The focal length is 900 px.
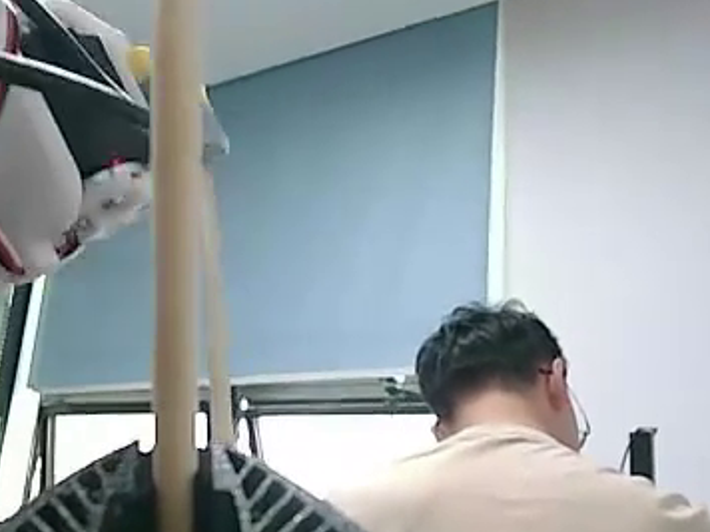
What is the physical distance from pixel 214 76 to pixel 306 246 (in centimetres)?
70.5

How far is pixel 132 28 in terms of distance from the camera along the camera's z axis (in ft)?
8.690

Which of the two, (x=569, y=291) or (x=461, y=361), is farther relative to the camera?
(x=569, y=291)

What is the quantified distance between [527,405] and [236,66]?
1.920m

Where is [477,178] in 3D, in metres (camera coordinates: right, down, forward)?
(0.297, -0.214, 2.295)

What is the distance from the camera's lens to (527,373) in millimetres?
1122

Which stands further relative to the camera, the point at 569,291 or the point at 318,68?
the point at 318,68

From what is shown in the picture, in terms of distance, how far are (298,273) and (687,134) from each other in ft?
3.217

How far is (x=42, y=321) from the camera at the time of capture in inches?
112.01

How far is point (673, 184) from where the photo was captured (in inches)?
80.51

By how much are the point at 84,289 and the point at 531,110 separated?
4.767 ft

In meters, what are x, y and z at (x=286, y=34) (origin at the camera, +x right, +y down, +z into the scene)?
(-0.198, -0.662, 2.619)

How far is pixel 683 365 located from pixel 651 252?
257 millimetres

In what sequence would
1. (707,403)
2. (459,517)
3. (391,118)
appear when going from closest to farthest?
(459,517) < (707,403) < (391,118)

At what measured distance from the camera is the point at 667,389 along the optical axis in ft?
6.187

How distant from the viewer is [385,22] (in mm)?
2553

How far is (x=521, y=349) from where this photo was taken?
3.713 ft

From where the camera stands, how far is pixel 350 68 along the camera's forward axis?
2.630 metres

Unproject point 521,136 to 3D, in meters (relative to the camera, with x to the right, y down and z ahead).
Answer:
(0.393, -0.309, 2.263)

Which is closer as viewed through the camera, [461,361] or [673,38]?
[461,361]

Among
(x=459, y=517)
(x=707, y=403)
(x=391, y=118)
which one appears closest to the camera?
(x=459, y=517)

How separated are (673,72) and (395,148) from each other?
67.4cm

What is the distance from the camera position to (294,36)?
262.7 centimetres
